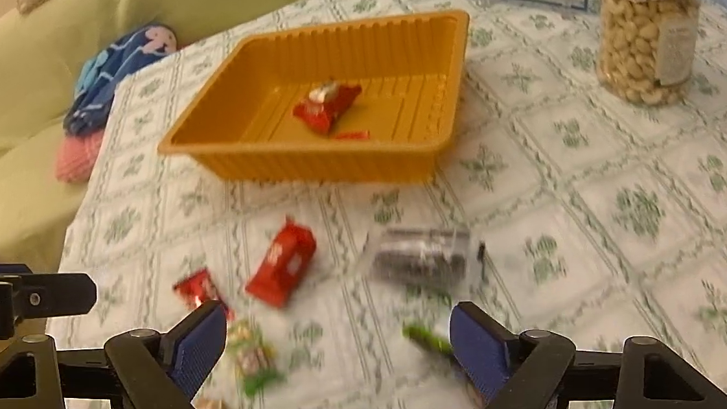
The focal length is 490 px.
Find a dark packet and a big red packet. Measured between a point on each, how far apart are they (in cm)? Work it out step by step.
Dark packet: pixel (421, 258), depth ~ 32.2 cm
Big red packet: pixel (283, 269), depth ~ 34.6 cm
Offset in the image plane ~ 9.6 cm
Depth offset = 34.6 - 32.2 = 2.4 cm
Total distance = sqrt(offset in the image plane**2 + depth offset**2) = sqrt(9.6**2 + 2.4**2) = 9.9 cm
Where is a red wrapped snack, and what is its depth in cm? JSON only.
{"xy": [325, 104], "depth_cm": 47.2}
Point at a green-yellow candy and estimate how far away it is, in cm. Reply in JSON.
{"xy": [251, 353], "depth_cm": 30.3}
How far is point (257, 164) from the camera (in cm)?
43.2
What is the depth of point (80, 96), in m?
1.235
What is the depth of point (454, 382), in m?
0.272
